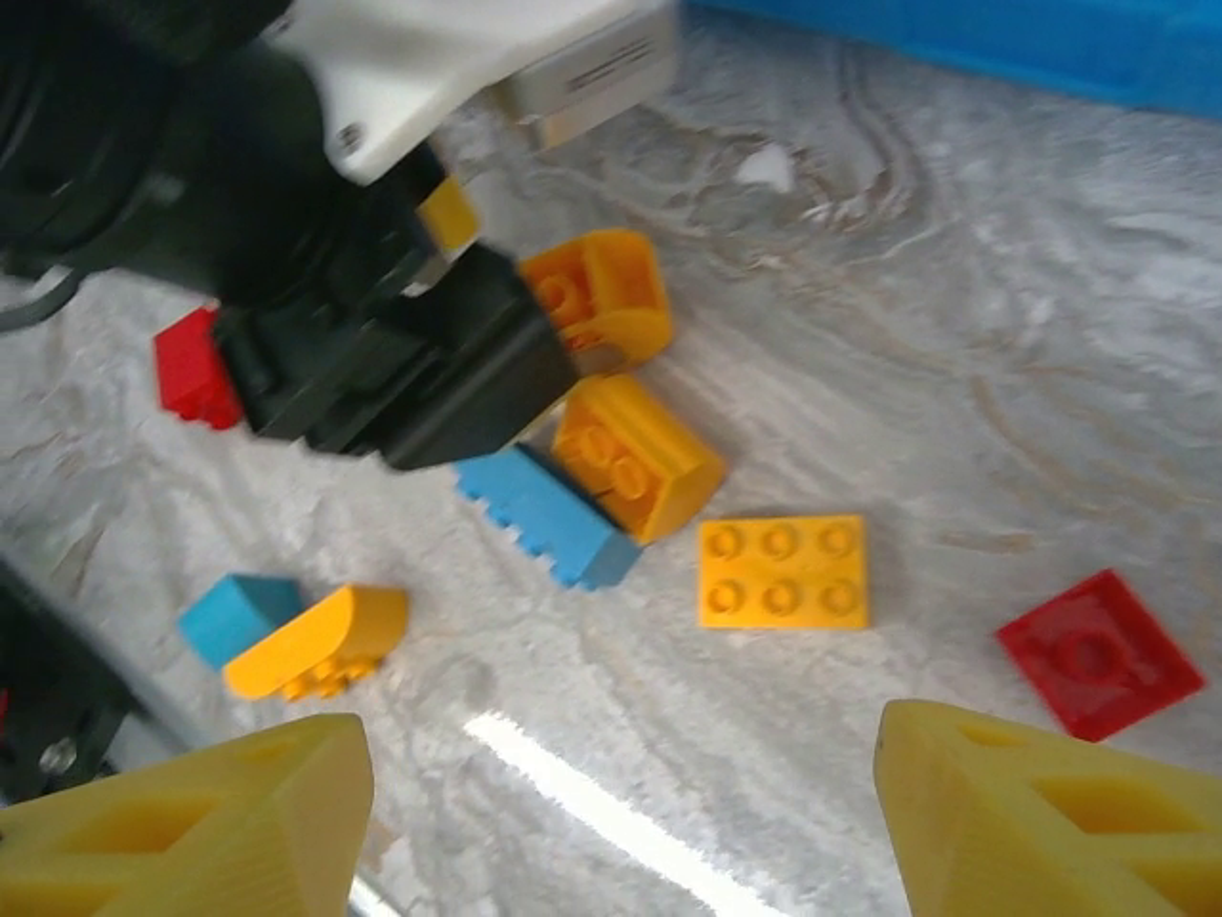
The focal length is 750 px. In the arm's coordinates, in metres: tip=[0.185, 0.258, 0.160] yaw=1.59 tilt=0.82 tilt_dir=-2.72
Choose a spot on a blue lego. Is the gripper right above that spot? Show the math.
Blue lego: pixel (527, 497)
Where the gripper would land: (813, 707)
Gap right in the image ≈ -0.077 m
Gap up in the image ≈ 0.065 m
Image right, in the arm's axes = (cos(yaw), sin(yaw)) = (cos(1.59), sin(1.59)) = (-0.019, 1.000)
Image up, in the arm's axes = (-sin(yaw), cos(yaw)) = (-1.000, -0.019)
Move = gap right · image right + gap up · image up = -0.077 · (-0.019, 1.000) + 0.065 · (-1.000, -0.019) = (-0.064, -0.078) m
Target = tip + move = (0.185, 0.258) + (-0.064, -0.078) = (0.121, 0.180) m
Distance to move = √((-0.064)² + (-0.078)²) = 0.101 m
Lined up (within 0.02 m)? 0.101 ≥ 0.02, so no
